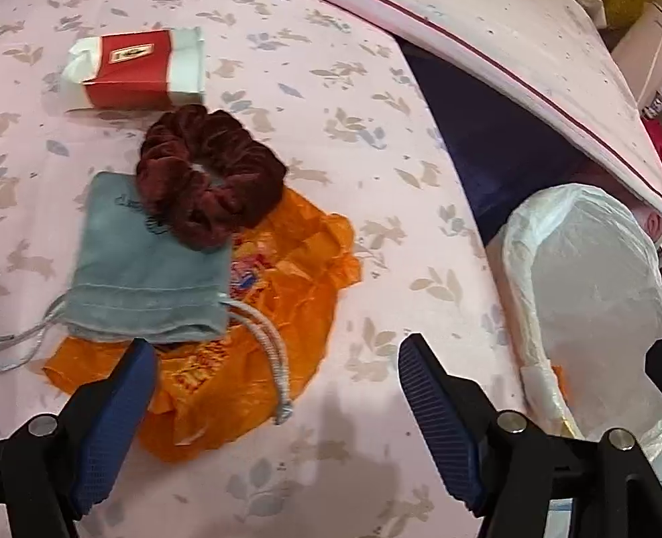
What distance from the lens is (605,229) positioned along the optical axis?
346mm

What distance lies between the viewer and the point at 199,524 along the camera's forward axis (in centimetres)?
14.3

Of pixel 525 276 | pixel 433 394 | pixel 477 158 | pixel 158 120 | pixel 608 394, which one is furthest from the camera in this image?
pixel 477 158

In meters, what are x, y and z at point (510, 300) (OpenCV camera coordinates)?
(0.115, 0.022, 0.247)

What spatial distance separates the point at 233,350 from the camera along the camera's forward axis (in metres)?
0.158

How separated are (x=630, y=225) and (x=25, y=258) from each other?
48.2 centimetres

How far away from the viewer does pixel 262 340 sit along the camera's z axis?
0.163m

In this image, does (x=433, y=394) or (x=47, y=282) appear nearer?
(x=433, y=394)

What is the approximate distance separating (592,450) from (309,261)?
5.44 inches

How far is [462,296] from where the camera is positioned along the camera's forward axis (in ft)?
0.786

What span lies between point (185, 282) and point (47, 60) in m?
0.209

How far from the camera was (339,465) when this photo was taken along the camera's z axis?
6.92 inches

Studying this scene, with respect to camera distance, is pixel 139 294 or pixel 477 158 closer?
pixel 139 294

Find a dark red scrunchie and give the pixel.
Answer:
(210, 174)

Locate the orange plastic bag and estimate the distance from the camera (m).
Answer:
(267, 325), 0.165 m

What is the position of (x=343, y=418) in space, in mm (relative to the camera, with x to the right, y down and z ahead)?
(7, 70, 186)

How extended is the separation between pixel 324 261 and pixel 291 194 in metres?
0.048

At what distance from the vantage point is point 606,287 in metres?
0.376

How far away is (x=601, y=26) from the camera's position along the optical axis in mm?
697

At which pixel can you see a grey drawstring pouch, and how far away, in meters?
(147, 264), 0.172 meters

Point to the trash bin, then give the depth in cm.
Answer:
(529,257), 25.2 cm
